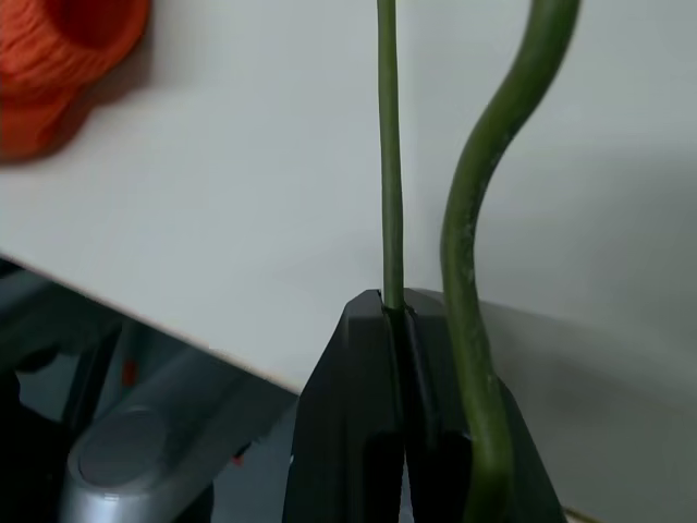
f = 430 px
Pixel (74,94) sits 6 inches from the camera.
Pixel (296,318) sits 5 inches from the camera.
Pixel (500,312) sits 4 inches from the camera.
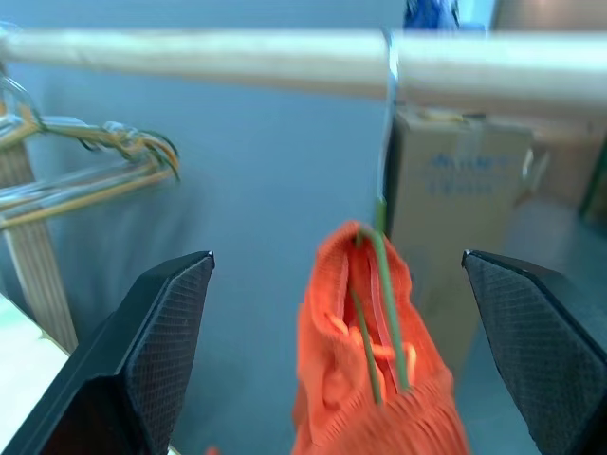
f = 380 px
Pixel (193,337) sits 4 inches from the camera.
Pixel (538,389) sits 3 inches from the camera.
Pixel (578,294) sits 3 inches from the camera.
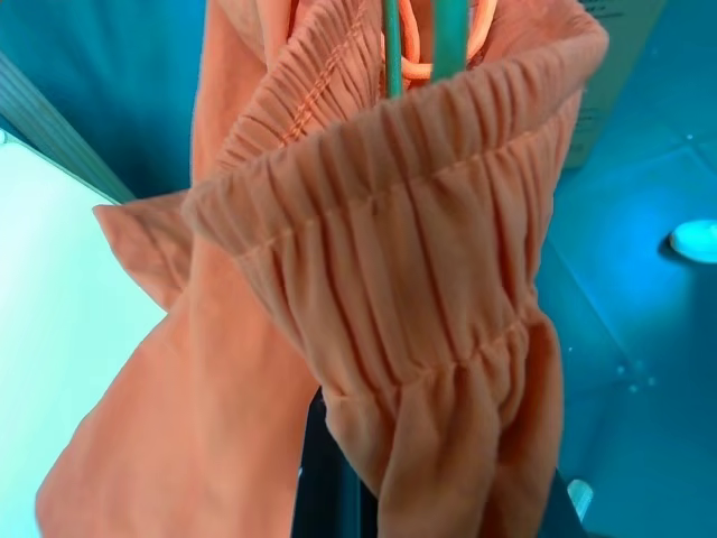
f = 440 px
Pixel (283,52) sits 3 inches from the camera.
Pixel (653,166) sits 38 inches from the camera.
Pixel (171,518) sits 5 inches from the camera.
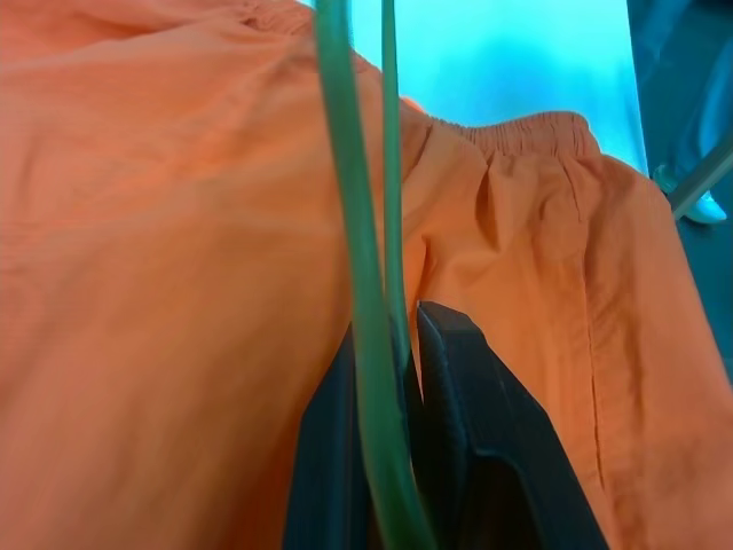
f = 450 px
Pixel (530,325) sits 5 inches from the camera.
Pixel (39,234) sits 5 inches from the camera.
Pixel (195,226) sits 5 inches from the camera.
